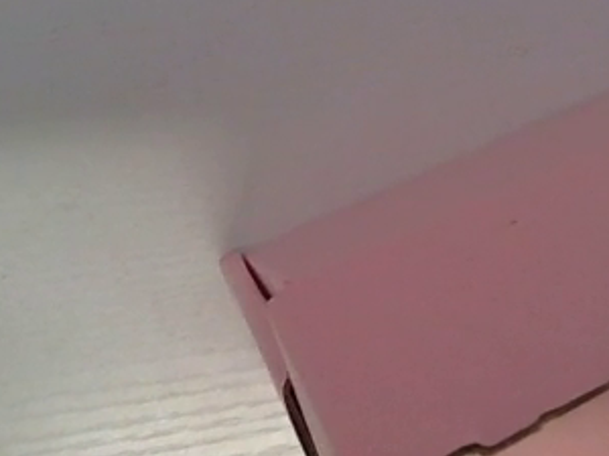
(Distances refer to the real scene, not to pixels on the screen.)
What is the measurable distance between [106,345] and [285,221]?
5.1 centimetres

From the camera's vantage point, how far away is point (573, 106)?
0.669 feet

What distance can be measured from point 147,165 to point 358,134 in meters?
0.050

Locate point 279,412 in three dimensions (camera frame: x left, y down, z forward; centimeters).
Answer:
(0.6, 4.7, 20.2)

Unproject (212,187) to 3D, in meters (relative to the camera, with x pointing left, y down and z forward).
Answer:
(0.021, -0.009, 0.189)

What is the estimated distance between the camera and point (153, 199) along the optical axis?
7.36 inches

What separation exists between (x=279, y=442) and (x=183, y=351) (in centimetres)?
3.5

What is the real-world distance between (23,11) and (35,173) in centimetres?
3.4

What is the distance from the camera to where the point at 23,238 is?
0.599ft

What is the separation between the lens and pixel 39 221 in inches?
7.18

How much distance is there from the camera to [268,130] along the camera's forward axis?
0.190m

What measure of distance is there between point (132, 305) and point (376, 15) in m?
0.089

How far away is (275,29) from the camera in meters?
0.186

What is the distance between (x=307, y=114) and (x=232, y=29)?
0.026 meters

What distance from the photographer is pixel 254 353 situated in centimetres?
19.8

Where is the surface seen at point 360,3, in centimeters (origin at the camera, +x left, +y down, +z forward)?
(-1.3, -5.2, 18.9)

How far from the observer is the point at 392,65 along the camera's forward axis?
0.193 metres

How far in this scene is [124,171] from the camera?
18.5cm
